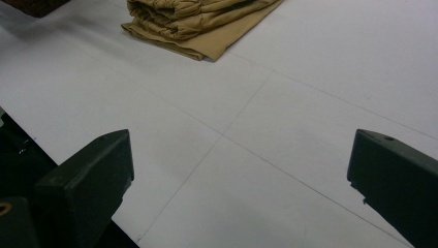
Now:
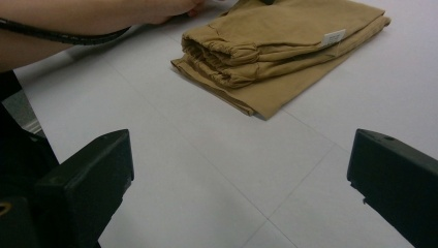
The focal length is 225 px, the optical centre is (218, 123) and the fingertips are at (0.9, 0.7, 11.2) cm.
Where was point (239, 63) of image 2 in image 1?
[183, 16]
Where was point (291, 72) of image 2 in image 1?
[233, 21]
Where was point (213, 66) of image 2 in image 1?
[161, 24]
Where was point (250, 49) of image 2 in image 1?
[191, 1]
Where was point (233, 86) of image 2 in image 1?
[182, 37]
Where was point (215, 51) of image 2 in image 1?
[160, 8]
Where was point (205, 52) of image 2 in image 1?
[152, 12]
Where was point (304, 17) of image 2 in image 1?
out of view
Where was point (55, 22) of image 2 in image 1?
out of view
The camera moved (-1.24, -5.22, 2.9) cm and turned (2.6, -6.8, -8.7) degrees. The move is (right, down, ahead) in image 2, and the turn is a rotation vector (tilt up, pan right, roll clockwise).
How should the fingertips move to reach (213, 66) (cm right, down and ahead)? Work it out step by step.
Match in image 1: (161, 24)
Lens distortion: small
Without the rotation = (161, 24) rotated by (-2.6, 6.8, 8.7) degrees = (204, 32)
Disparity in y = 32 - 66 = -34 px
Pixels from centre = 32 - 123 = -91 px
Depth = (focal length * move down - pixels from centre * move ahead) / disparity = (225 * (-5.22) - (-91) * 2.9) / (-34) = (-1174.5 - (-263.9)) / (-34) = -910.6 / (-34) = 26.8 cm
Right of the camera = (x - centre x) * depth / focal length = (213 - 218) * 26.8 / 225 = -0.6 cm
Down from the camera = (y - centre y) * depth / focal length = (66 - 123) * 26.8 / 225 = -6.8 cm
From the fingertips = (right, down, depth) - fingertips = (-0.6, -6.8, 26.8) - (0.9, 0.7, 11.2) = (-1.5, -7.5, 15.6) cm
Between the fingers? no
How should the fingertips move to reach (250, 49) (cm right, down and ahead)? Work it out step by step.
Match in image 1: (191, 1)
Lens distortion: small
Without the rotation = (191, 1) rotated by (-2.6, 6.8, 8.7) degrees = (236, 14)
Disparity in y = 14 - 49 = -35 px
Pixels from centre = 14 - 123 = -109 px
Depth = (focal length * move down - pixels from centre * move ahead) / disparity = (225 * (-5.22) - (-109) * 2.9) / (-35) = (-1174.5 - (-316.1)) / (-35) = -858.4 / (-35) = 24.5 cm
Right of the camera = (x - centre x) * depth / focal length = (250 - 218) * 24.5 / 225 = 3.5 cm
Down from the camera = (y - centre y) * depth / focal length = (49 - 123) * 24.5 / 225 = -8.1 cm
From the fingertips = (right, down, depth) - fingertips = (3.5, -8.1, 24.5) - (0.9, 0.7, 11.2) = (2.6, -8.8, 13.3) cm
Between the fingers? no
